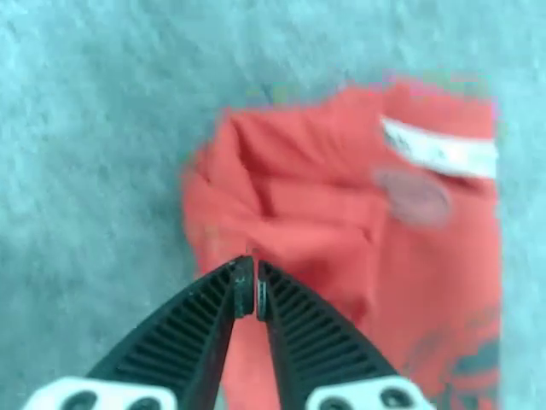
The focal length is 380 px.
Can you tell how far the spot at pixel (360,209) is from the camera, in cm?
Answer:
Close to 14.7 centimeters.
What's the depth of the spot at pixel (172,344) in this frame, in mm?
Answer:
Looks like 88 millimeters.
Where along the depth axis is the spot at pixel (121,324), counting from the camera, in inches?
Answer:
6.7 inches from the camera.
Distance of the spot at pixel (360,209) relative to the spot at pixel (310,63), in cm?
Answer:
About 5.8 centimeters.
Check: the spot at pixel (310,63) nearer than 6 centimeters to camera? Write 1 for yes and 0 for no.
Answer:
0
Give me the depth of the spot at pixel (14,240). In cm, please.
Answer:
The camera is 15.3 centimeters from the spot at pixel (14,240).
